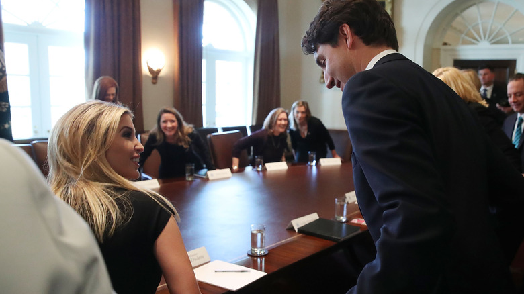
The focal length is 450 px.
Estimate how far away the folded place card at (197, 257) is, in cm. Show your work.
Endpoints: (190, 260), (208, 253)
True size ≈ 7.3 cm
Size in pixels = sqrt((208 - 190)^2 + (260 - 253)^2) = 19 px
Distance = focal length * true size / size in pixels = 450 * 7.3 / 19 = 172.9 cm
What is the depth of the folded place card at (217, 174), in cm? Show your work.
Endpoints: (206, 175), (231, 172)
True size ≈ 19.4 cm
Size in pixels = sqrt((231 - 206)^2 + (175 - 172)^2) = 25 px
Distance = focal length * true size / size in pixels = 450 * 19.4 / 25 = 349.2 cm
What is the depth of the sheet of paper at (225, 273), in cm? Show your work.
Endpoints: (194, 269), (266, 274)
True size ≈ 25.0 cm
Size in pixels = sqrt((266 - 194)^2 + (274 - 269)^2) = 72 px
Distance = focal length * true size / size in pixels = 450 * 25.0 / 72 = 156.2 cm
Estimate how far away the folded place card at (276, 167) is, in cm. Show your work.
Endpoints: (265, 167), (287, 165)
True size ≈ 19.2 cm
Size in pixels = sqrt((287 - 265)^2 + (167 - 165)^2) = 22 px
Distance = focal length * true size / size in pixels = 450 * 19.2 / 22 = 392.7 cm
